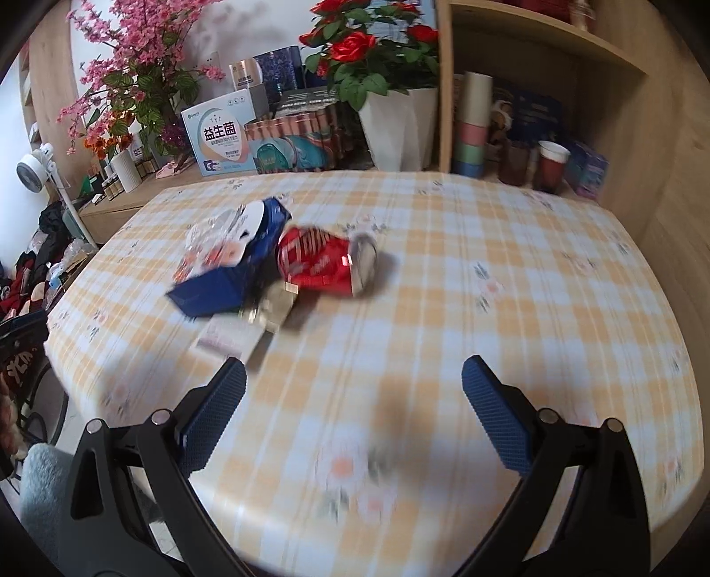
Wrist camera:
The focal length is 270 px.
Pick the nearer of the spot at pixel <460, 89> and the crushed red can near <326, 262>.
A) the spot at pixel <460, 89>
B) the crushed red can near <326, 262>
B
The spot at pixel <514, 123>: less than 16 inches from camera?
A) Yes
B) No
B
Quick one: the spot at pixel <524, 231> nearer the lens than the spot at pixel <361, 320>?
A) No
B) Yes
A
Less than 6.9 inches between the lens and the spot at pixel <262, 371>?
A) No
B) Yes
A
If you measured straight from the crushed red can near <326, 262> to the spot at pixel <514, 123> with a ruler, what would you get?
A) 12.6 inches
B) 26.2 inches
B
What's the camera's distance to the spot at pixel <480, 214>?
A) 14.8 inches
B) 8.7 inches
C) 25.4 inches
D) 43.3 inches
A
